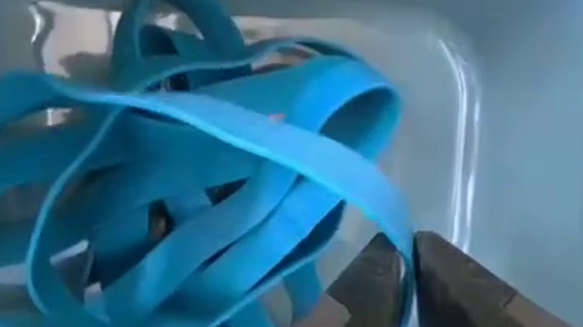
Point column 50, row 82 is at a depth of 164 mm.
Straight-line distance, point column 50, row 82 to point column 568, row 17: 179 mm.
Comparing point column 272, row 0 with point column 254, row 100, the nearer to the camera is point column 254, row 100.
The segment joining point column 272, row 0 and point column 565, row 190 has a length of 146 mm.
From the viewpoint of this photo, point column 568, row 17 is 167 mm away.
